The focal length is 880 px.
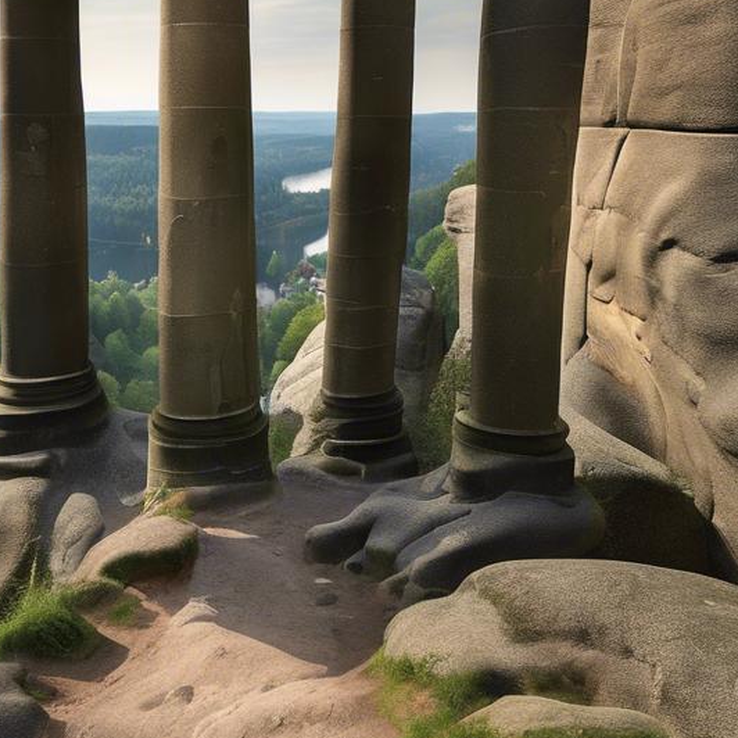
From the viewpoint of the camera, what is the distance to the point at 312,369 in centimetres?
2775

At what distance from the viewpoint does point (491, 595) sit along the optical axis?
7510 mm

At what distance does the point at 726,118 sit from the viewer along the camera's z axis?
11.2 meters

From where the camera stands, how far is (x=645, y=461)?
12.3 m

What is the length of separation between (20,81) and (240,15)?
156 inches

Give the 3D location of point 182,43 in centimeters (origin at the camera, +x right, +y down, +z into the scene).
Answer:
(-233, -405, 1065)

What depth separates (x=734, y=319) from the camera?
35.5 ft

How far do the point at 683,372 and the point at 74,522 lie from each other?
27.3 feet

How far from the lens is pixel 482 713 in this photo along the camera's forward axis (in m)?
6.02

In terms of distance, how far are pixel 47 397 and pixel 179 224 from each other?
4238mm

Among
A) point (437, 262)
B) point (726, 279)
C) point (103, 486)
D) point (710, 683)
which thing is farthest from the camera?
point (437, 262)

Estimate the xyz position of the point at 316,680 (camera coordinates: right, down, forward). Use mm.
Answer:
(-453, 2585, 7314)

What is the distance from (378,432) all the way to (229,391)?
14.1 ft

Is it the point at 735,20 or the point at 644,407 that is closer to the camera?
the point at 735,20

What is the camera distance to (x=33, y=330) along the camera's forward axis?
13288 mm

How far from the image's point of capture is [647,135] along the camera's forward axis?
1288 cm

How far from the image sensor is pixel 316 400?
16102 mm

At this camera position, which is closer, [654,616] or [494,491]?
[654,616]

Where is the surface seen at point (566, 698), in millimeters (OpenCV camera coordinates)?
(1329, 2270, 6312)

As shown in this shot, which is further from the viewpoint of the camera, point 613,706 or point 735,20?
point 735,20

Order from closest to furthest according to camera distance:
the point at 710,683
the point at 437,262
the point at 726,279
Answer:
the point at 710,683 < the point at 726,279 < the point at 437,262

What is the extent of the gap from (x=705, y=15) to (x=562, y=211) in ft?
10.2

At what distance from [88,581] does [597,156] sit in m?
10.2
